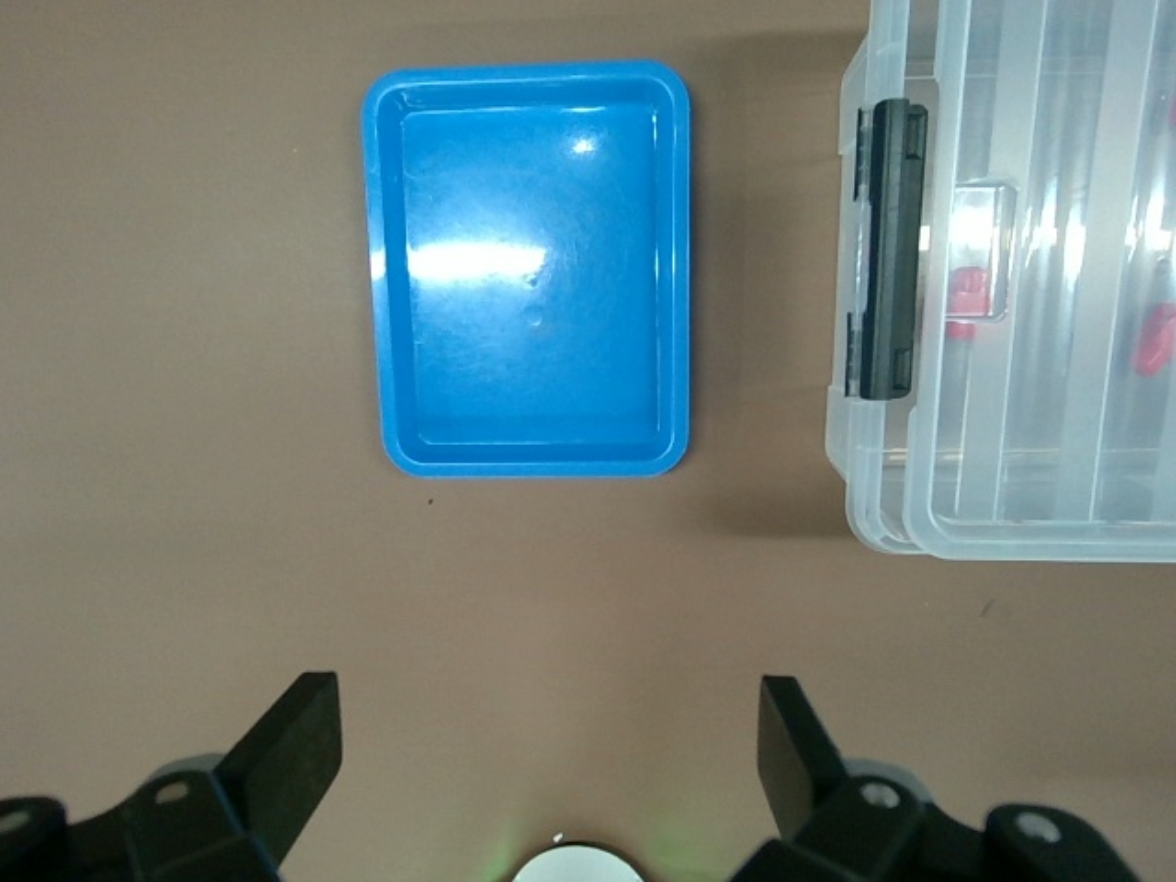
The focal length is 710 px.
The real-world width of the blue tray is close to 0.26 m.
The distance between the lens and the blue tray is 0.60 m.
